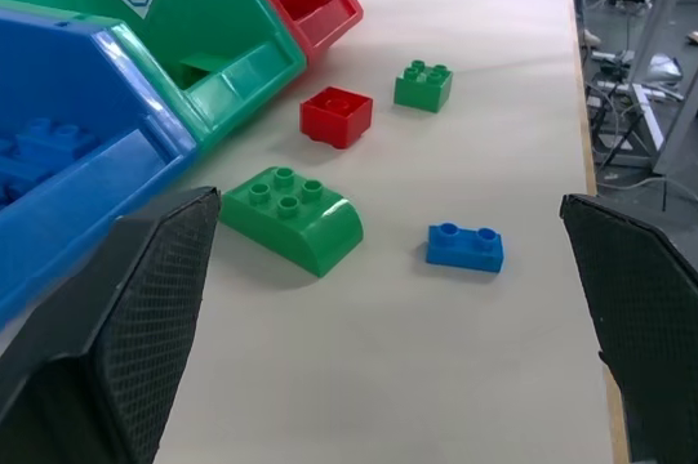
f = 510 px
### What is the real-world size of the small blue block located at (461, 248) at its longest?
About 3.1 cm.

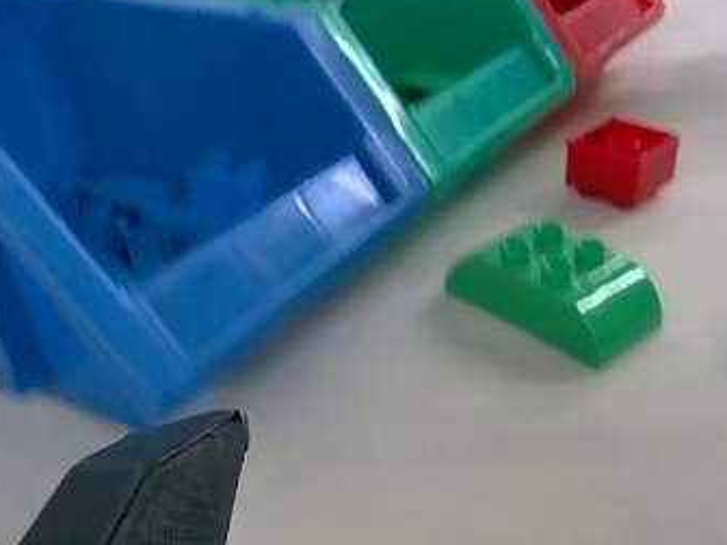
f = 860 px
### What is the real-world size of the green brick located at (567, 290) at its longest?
About 5.7 cm.

